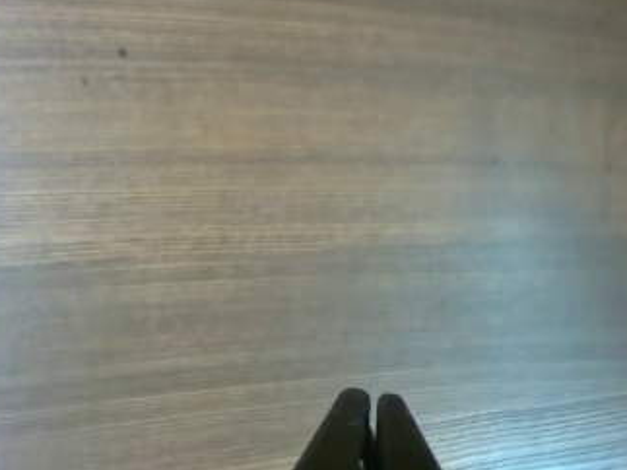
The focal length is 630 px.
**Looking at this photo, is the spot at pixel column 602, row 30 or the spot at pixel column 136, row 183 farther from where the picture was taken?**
spot at pixel column 602, row 30

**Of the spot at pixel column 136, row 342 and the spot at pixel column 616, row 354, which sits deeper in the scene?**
spot at pixel column 616, row 354

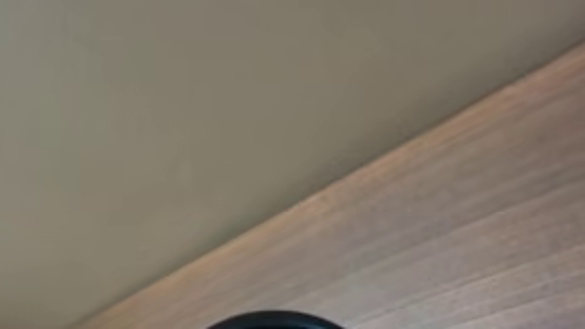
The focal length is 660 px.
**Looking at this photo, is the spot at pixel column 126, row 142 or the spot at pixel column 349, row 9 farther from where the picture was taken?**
spot at pixel column 126, row 142

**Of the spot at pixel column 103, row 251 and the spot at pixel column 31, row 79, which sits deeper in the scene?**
spot at pixel column 103, row 251

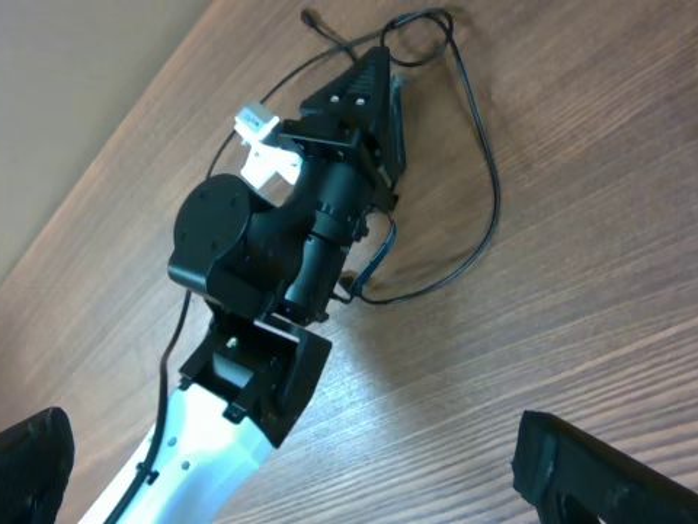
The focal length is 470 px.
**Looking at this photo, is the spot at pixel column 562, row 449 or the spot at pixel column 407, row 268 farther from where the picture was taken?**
spot at pixel column 407, row 268

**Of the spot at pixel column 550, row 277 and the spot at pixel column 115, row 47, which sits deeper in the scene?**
spot at pixel column 115, row 47

